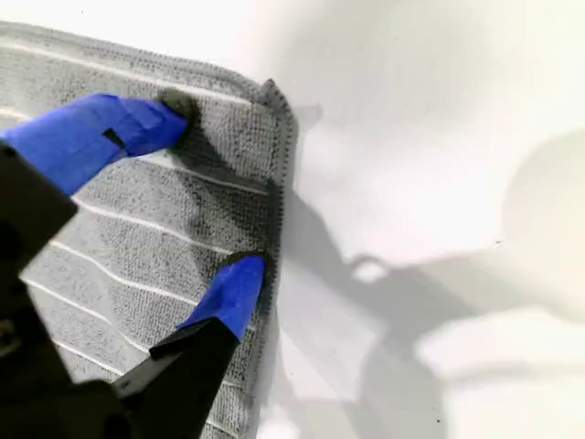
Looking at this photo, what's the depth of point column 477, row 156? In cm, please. 9.9
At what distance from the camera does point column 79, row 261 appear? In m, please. 0.181
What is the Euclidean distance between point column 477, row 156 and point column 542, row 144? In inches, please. 0.5
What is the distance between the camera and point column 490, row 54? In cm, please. 9.1
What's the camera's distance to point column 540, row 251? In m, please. 0.102
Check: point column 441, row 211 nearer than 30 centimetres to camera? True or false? true
